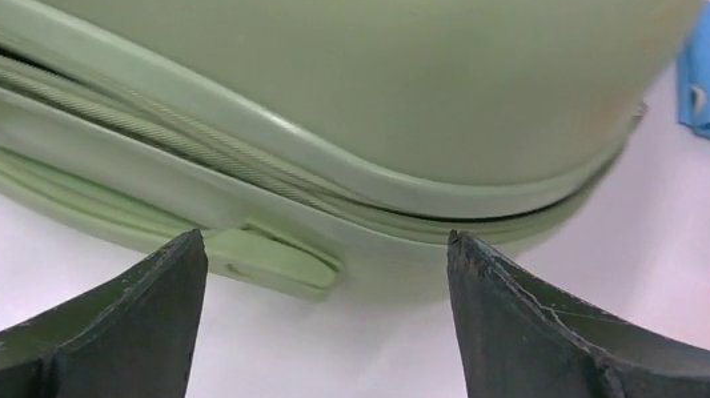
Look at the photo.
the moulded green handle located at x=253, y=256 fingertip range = 86 mm.
